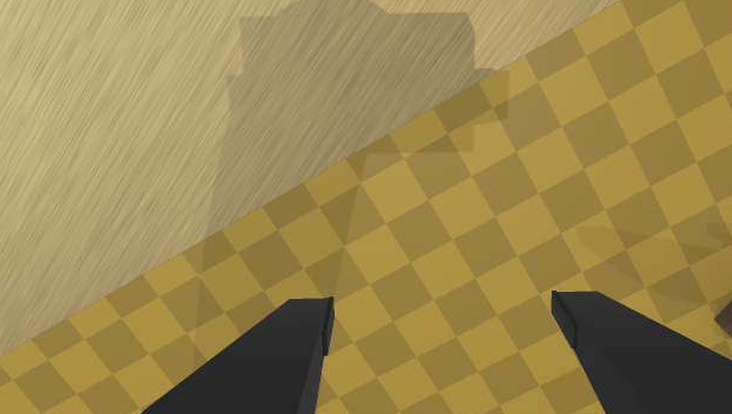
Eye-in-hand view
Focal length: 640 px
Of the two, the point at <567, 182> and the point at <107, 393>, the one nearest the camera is the point at <567, 182>.
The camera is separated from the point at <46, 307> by 30.8 centimeters.
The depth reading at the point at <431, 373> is 30.9 centimeters.
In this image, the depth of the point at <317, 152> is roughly 27.8 centimeters.
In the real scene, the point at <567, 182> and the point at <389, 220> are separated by 8.0 centimeters, point to point.
